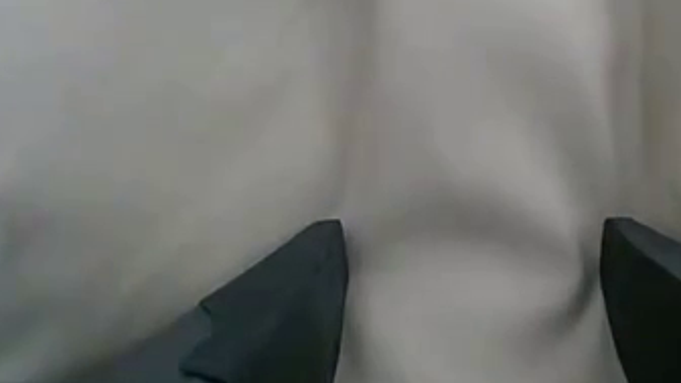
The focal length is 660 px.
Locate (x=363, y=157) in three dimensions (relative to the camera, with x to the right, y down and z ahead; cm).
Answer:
(0.4, -0.6, 11.4)

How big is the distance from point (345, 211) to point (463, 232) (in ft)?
0.067

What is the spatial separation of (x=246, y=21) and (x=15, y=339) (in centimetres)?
6.3

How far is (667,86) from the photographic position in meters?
0.109

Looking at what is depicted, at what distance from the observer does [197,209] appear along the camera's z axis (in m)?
0.112

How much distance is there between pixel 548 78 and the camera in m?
0.109

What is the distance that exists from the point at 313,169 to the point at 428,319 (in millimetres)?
32

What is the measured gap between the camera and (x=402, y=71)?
0.111 m

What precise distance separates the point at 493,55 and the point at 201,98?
0.050 metres

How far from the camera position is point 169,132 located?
0.110 metres

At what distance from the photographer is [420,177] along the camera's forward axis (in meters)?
0.110

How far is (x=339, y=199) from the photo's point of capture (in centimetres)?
11.6

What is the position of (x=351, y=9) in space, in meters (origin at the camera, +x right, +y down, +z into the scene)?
(0.002, -0.033, 0.118)

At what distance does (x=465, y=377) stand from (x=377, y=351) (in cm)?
1.4

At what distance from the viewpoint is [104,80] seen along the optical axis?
0.110 m

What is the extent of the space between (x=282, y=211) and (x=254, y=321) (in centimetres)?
4.4

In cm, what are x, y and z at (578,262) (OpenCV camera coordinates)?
(4.0, 1.2, 10.8)

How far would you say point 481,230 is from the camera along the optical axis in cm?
10.9
